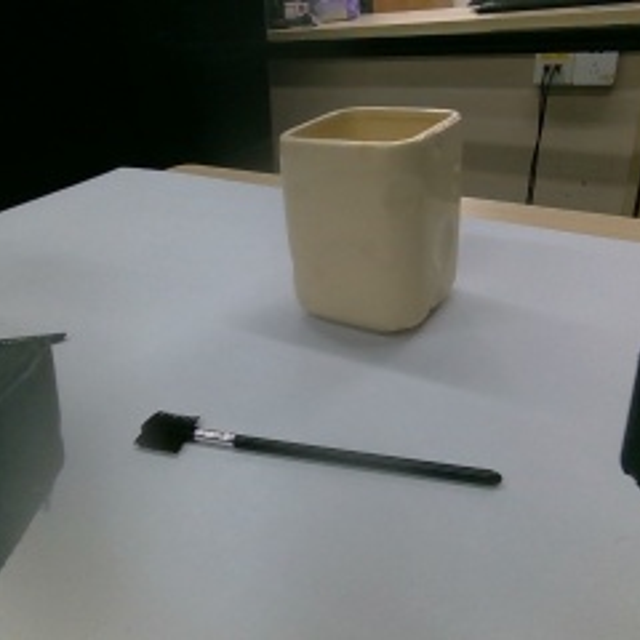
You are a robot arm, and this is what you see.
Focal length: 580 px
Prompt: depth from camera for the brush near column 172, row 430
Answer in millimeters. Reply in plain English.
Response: Along the camera's viewing axis, the brush near column 172, row 430 is 275 mm out.

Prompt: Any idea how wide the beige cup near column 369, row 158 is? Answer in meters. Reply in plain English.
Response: Width-wise, the beige cup near column 369, row 158 comes in at 0.095 m.

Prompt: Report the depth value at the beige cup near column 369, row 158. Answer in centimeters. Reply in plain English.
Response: The camera is separated from the beige cup near column 369, row 158 by 27.8 cm.

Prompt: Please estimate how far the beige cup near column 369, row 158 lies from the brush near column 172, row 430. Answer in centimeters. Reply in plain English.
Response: The brush near column 172, row 430 lies at a distance from the beige cup near column 369, row 158 of about 16.0 cm.

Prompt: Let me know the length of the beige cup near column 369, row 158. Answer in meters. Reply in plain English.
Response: Measured end to end, the beige cup near column 369, row 158 is approximately 0.135 m.

